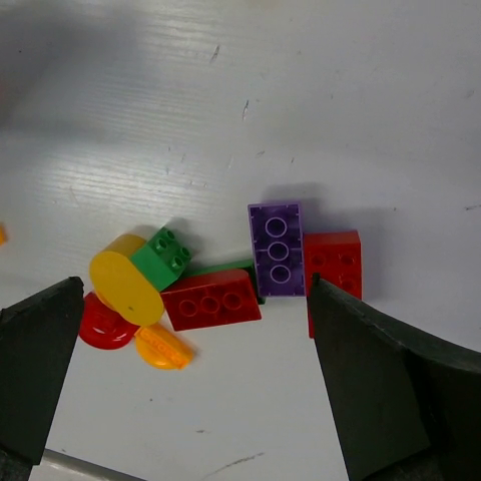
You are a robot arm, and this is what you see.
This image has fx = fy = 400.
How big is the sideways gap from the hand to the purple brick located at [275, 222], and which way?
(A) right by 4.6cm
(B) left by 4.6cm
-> (A)
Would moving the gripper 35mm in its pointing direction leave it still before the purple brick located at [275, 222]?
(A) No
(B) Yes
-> (B)
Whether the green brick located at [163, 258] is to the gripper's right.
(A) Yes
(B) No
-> (B)
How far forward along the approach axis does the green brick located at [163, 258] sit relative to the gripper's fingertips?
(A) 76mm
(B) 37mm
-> (A)
